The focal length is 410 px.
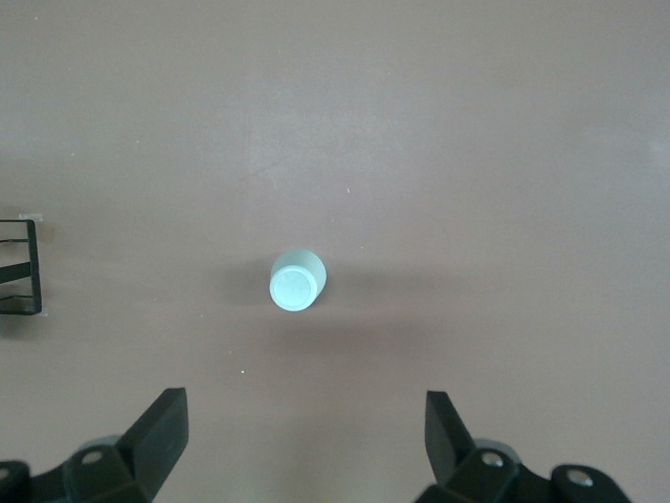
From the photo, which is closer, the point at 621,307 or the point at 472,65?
the point at 472,65

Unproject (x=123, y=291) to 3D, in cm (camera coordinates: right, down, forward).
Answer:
(-30.1, 5.4, 56.5)

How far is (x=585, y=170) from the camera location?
55.2cm

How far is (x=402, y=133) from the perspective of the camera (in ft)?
1.77

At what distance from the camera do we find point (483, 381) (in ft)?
1.95

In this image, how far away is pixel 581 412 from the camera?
60.3 cm

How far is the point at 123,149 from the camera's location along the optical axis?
537mm

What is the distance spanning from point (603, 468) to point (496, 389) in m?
0.22

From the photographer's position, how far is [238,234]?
55.6 centimetres

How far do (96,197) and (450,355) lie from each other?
54.1cm

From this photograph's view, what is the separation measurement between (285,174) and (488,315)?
34.8cm

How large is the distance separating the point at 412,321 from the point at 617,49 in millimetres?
452

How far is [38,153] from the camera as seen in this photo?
536 mm

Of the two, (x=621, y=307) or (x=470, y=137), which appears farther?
(x=621, y=307)

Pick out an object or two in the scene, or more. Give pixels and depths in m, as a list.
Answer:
- mint cup (295, 281): 0.480 m

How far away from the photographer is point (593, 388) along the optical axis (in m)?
0.60

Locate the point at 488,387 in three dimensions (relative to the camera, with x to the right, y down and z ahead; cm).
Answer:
(22.2, 19.8, 59.5)

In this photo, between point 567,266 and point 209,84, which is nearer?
point 209,84
